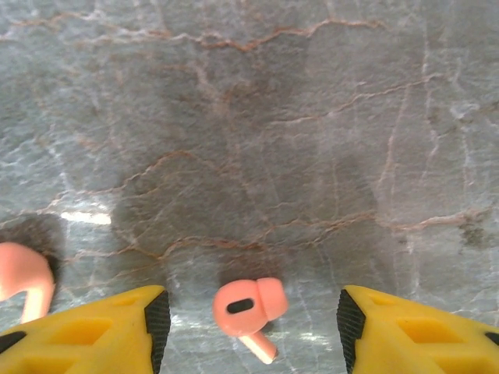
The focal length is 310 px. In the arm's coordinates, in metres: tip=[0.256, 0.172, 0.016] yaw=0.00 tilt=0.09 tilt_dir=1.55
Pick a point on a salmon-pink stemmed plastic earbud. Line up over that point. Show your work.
Salmon-pink stemmed plastic earbud: at (245, 304)
Where the gripper would land: (253, 299)
Gap right in the image: about -0.002 m
Gap up in the image: about 0.004 m
Image right, in the arm's axes = (cos(yaw), sin(yaw)) = (cos(0.00), sin(0.00)) = (1.000, 0.000)
Image up, in the arm's axes = (-sin(yaw), cos(yaw)) = (0.000, 1.000)
Move = gap right * image right + gap up * image up = -0.002 * (1.000, 0.000) + 0.004 * (0.000, 1.000) = (-0.002, 0.004) m
Target = tip + move = (0.256, 0.172) + (-0.002, 0.004) = (0.254, 0.176) m
Distance to move = sqrt((-0.002)^2 + 0.004^2) = 0.004 m
Lined up to begin with (within 0.02 m)? 0.004 < 0.02, so yes
